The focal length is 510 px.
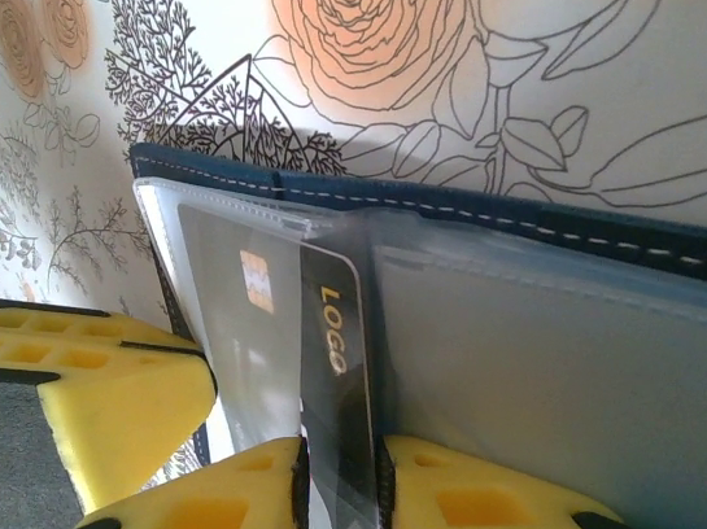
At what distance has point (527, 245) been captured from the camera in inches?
2.59

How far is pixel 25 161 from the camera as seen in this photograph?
19.4cm

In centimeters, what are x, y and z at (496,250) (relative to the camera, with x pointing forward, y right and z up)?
(6.6, 1.8, 0.2)

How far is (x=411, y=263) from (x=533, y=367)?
21 millimetres

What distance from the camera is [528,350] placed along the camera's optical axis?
65 mm

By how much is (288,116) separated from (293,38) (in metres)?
0.013

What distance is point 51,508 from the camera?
104 mm

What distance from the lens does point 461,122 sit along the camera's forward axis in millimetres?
70

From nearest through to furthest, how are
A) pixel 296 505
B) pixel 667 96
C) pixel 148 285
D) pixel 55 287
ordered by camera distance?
pixel 667 96, pixel 296 505, pixel 148 285, pixel 55 287

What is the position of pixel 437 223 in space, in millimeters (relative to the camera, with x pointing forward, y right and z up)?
(74, 12, 6)

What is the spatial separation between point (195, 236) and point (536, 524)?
0.264 ft

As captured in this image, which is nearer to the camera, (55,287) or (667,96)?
(667,96)

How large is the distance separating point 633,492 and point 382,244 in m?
0.045

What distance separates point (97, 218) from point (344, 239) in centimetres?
12.1

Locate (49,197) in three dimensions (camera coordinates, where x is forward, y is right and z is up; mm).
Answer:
(188, -116, 25)

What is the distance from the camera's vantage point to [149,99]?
0.120 metres

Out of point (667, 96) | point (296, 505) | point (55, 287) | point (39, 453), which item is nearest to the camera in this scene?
point (667, 96)

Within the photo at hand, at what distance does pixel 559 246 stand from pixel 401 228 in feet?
0.071

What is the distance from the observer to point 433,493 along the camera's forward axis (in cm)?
6.9

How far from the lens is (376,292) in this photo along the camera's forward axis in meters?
0.077

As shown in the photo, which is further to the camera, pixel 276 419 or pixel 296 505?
pixel 276 419

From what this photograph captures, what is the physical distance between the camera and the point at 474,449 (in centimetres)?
7.8
